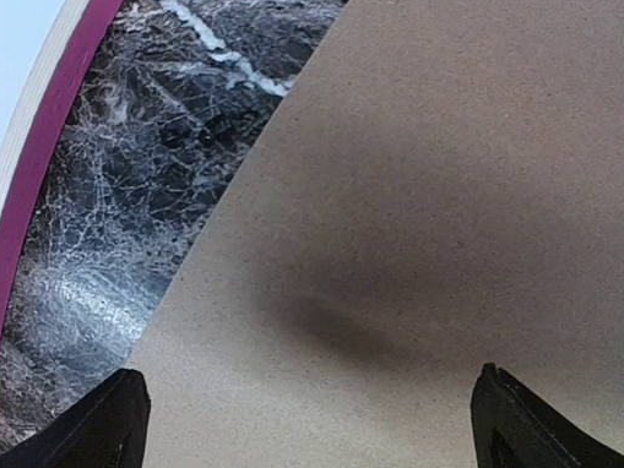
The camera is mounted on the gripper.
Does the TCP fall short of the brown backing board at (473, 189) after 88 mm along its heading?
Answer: no
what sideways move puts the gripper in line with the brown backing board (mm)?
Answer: 54 mm to the right
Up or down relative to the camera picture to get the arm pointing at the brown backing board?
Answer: up
